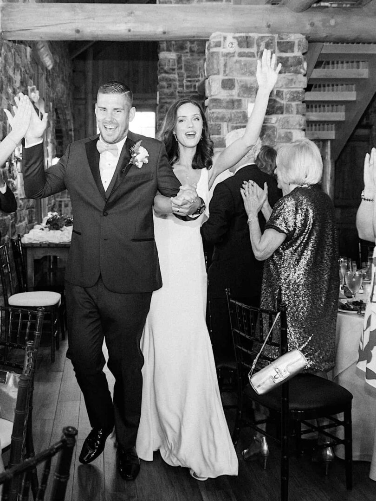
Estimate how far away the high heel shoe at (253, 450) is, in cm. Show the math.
Edge pixels: (257, 432), (245, 460)
Real size across the line of sight ≈ 15.0 cm
Size in the image = √((257 − 245)² + (460 − 432)²) = 30 px
Focal length ≈ 550 px
Distance = focal length × real size / size in the image = 550 × 15.0 / 30 = 275.0 cm
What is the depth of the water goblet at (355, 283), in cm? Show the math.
Edge pixels: (353, 271), (353, 296)
Real size across the line of sight ≈ 13.2 cm
Size in the image = 296 − 271 = 25 px
Distance = focal length × real size / size in the image = 550 × 13.2 / 25 = 290.4 cm
